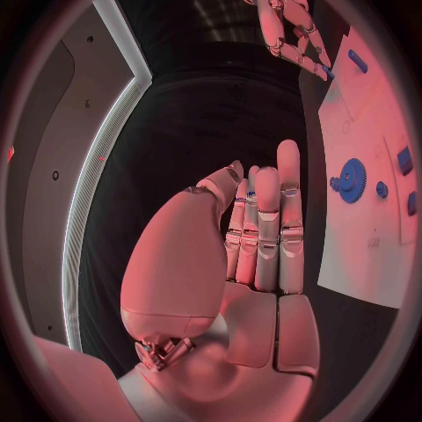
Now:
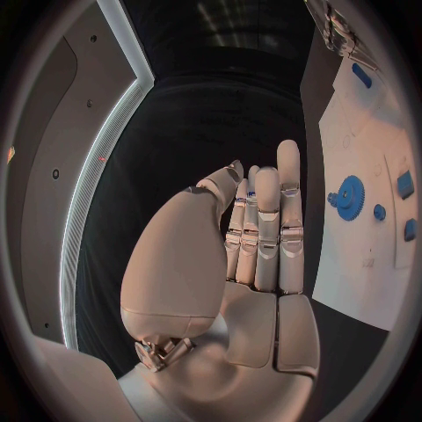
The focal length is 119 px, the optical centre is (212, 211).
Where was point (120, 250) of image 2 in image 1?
[122, 248]
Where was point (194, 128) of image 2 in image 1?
[194, 123]
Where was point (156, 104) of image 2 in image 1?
[154, 101]
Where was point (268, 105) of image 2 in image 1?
[267, 99]
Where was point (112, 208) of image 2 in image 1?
[113, 207]
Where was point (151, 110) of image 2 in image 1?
[150, 107]
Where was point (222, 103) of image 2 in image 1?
[221, 97]
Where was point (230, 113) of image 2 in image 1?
[230, 107]
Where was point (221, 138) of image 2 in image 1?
[220, 132]
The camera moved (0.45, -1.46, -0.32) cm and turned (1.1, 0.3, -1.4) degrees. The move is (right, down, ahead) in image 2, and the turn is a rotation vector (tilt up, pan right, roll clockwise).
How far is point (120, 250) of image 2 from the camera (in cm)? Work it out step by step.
Match in image 1: (122, 248)
Lens distortion: too large to triangulate
Depth by eye ≈ 70.9 cm
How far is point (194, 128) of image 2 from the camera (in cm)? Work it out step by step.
Match in image 1: (194, 123)
Lens distortion: too large to triangulate
Depth by eye ≈ 79.3 cm
